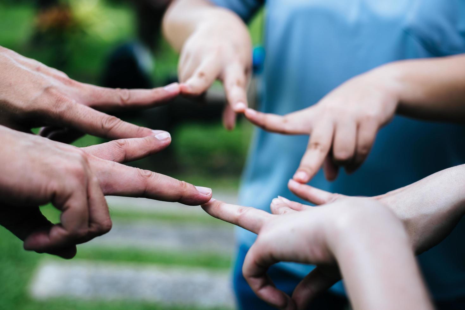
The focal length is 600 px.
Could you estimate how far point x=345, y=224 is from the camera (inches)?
21.7in
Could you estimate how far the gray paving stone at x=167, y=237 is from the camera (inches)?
69.1in
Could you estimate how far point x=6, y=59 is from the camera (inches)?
28.1in
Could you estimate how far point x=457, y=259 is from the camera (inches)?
32.3in
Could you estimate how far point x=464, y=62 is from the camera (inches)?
29.0in
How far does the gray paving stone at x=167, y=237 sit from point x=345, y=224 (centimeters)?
125.1cm
